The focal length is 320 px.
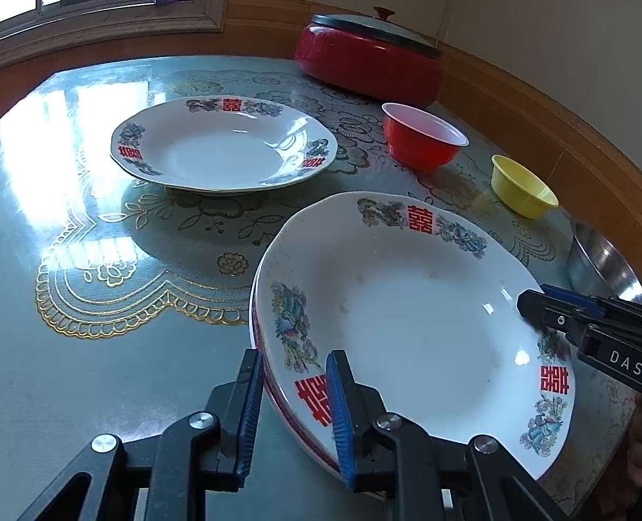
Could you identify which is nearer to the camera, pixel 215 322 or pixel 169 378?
pixel 169 378

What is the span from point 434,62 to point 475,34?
43.43 inches

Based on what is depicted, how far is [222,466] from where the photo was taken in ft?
0.205

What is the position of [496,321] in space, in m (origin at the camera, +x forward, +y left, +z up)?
(0.201, -0.125, -0.041)

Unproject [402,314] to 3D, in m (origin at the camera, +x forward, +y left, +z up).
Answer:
(0.195, -0.051, -0.033)

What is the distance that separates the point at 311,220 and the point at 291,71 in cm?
60.2

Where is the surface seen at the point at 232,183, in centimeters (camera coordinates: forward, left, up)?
(25.1, 7.1, 6.3)

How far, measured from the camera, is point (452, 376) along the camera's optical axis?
172mm

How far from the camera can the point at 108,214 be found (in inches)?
8.24

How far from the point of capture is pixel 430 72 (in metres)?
0.560

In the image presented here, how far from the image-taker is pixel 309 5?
42.63 inches

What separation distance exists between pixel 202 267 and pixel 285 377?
0.359ft

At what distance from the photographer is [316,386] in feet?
0.415

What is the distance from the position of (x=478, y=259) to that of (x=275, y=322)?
16.6cm

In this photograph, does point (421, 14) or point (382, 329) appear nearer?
point (382, 329)

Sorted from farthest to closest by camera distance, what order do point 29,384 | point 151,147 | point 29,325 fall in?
point 151,147 > point 29,325 > point 29,384

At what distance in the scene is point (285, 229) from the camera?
0.172 meters

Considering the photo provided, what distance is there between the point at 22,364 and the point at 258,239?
0.180m

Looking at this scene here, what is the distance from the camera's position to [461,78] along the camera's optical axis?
4.453 feet

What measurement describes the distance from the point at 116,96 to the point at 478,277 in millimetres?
541

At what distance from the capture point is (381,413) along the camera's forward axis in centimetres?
8.2

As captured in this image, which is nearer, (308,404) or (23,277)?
(308,404)

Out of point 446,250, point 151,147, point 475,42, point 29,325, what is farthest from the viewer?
point 475,42
